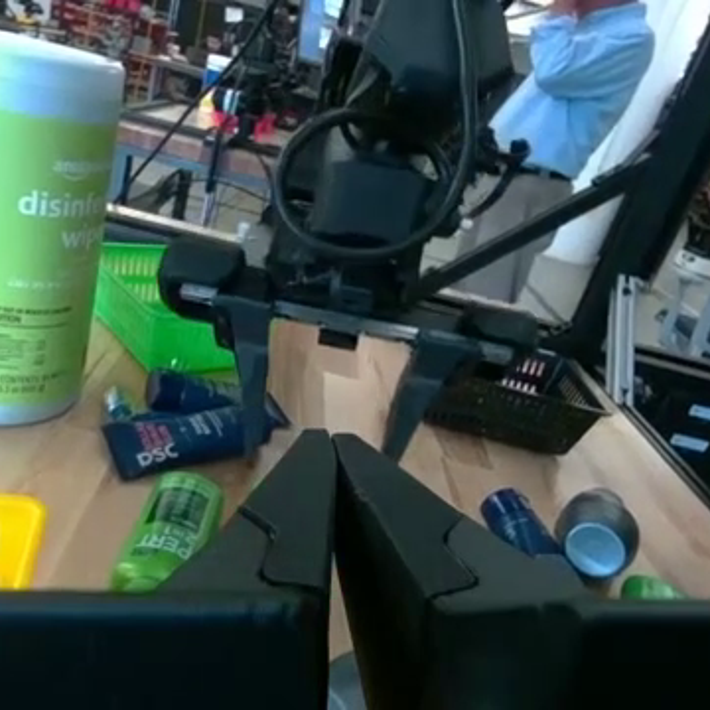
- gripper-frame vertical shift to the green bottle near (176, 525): Down 128 mm
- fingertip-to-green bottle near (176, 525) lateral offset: Left 57 mm
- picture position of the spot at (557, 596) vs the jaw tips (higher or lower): Lower
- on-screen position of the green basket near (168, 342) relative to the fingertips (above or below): Above
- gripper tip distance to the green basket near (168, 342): 392 mm
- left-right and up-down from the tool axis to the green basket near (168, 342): Left 89 mm / down 98 mm
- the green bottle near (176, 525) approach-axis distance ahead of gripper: 172 mm
